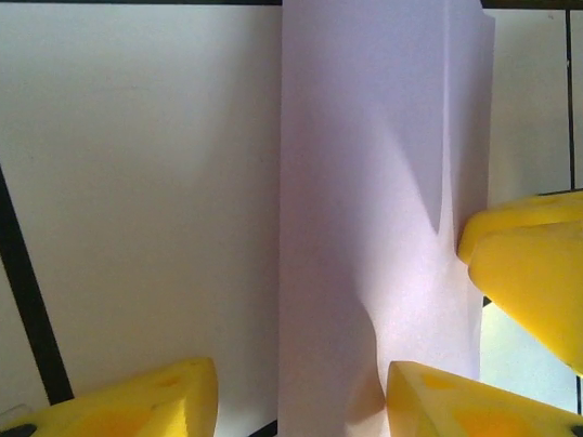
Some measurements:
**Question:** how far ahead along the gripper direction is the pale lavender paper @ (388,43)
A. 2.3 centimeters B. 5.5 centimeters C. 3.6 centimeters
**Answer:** B

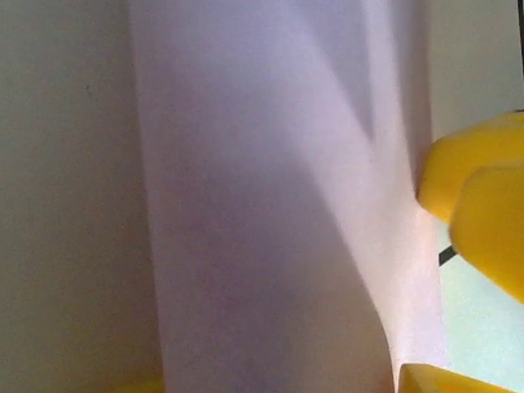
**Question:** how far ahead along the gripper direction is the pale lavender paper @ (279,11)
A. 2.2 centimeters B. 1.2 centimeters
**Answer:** A

